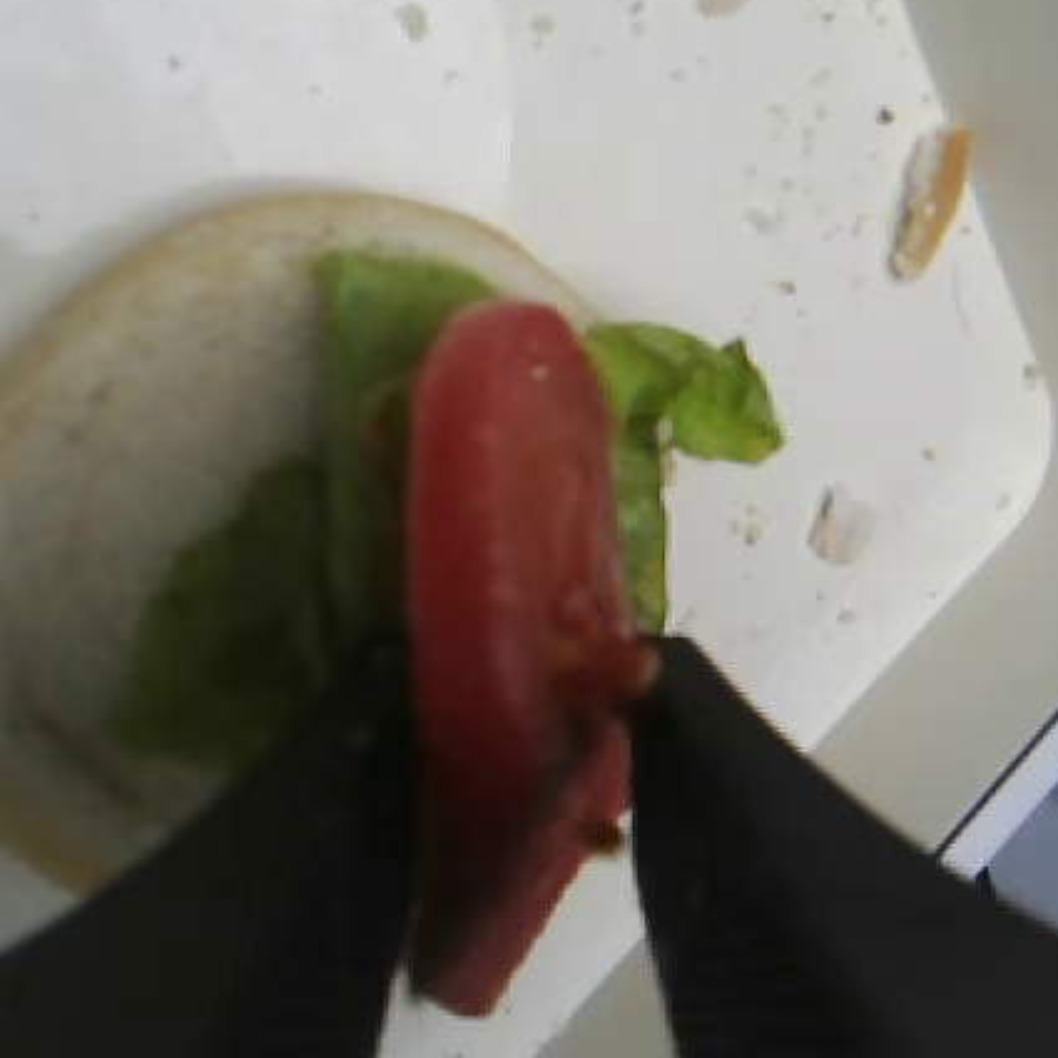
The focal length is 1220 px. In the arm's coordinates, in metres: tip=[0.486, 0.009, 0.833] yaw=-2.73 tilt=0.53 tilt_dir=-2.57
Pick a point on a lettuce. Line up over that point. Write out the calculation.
Lettuce: at (282, 626)
Where the gripper would land: (359, 580)
Error right in the image ≈ -0.016 m
Error up in the image ≈ 0.003 m
Image right, in the arm's axes = (cos(yaw), sin(yaw)) = (cos(-2.73), sin(-2.73)) = (-0.916, -0.400)
Image up, in the arm's axes = (-sin(yaw), cos(yaw)) = (0.400, -0.916)
Move = error right · image right + error up · image up = -0.016 · (-0.916, -0.400) + 0.003 · (0.400, -0.916) = (0.016, 0.004) m
Target = tip + move = (0.486, 0.009) + (0.016, 0.004) = (0.502, 0.013) m
Length of the move = √(0.016² + 0.004²) = 0.016 m
Lined up before moving (within 0.02 m)? 0.016 < 0.02, so yes
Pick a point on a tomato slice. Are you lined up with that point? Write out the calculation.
Tomato slice: at (514, 626)
Where the gripper would land: (359, 580)
Error right in the image ≈ -0.010 m (as if seen from straight overhead; perspective puts the point's pixel right of the landing spot)
Error up in the image ≈ 0.019 m (as if seen from straight overhead; perspective puts the point's pixel below the landing spot)
Image right, in the arm's axes = (cos(yaw), sin(yaw)) = (cos(-2.73), sin(-2.73)) = (-0.916, -0.400)
Image up, in the arm's axes = (-sin(yaw), cos(yaw)) = (0.400, -0.916)
Move = error right · image right + error up · image up = -0.010 · (-0.916, -0.400) + 0.019 · (0.400, -0.916) = (0.017, -0.013) m
Target = tip + move = (0.486, 0.009) + (0.017, -0.013) = (0.503, -0.004) m
Length of the move = √(0.017² + (-0.013)²) = 0.021 m
Lined up (within 0.02 m)? 0.021 ≥ 0.02, so no
